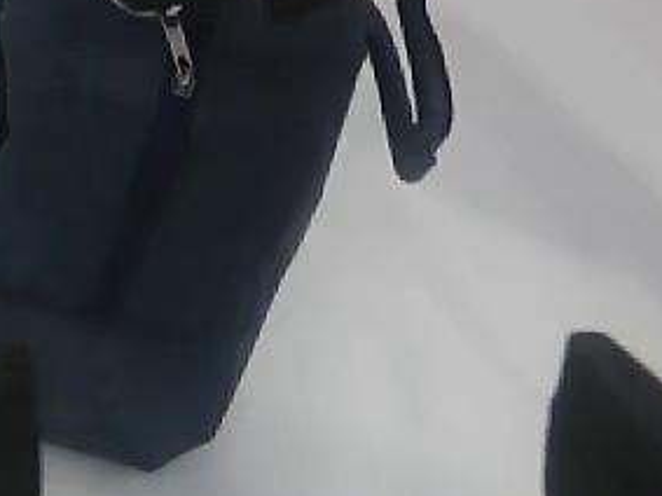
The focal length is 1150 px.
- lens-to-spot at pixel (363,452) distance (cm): 46
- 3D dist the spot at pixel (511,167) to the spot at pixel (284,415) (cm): 22
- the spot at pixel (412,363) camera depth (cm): 50
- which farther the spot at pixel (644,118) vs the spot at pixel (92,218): spot at pixel (644,118)
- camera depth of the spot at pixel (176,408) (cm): 38
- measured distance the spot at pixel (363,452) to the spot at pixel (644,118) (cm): 33
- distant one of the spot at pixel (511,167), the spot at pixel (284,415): spot at pixel (511,167)
